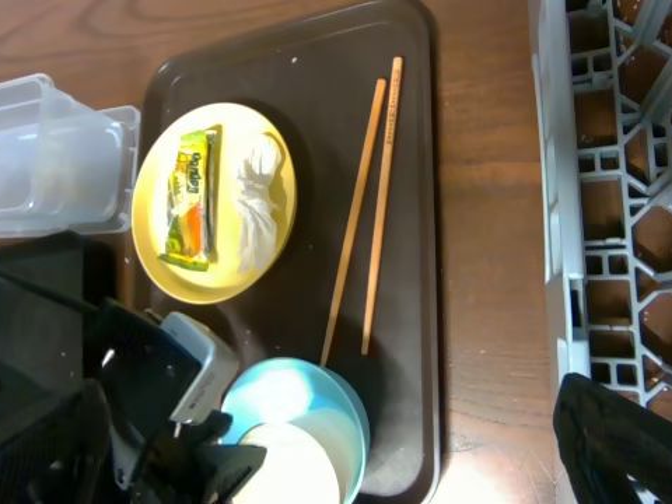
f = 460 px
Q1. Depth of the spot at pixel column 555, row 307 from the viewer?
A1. 26.2 centimetres

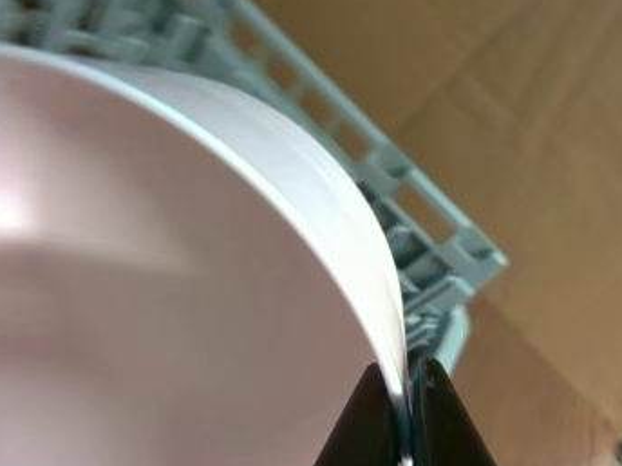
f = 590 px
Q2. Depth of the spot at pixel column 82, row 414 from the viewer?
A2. 15.6 centimetres

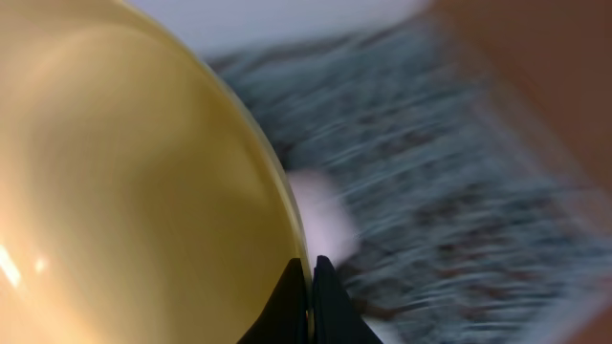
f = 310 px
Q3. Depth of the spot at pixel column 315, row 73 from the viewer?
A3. 50.9 centimetres

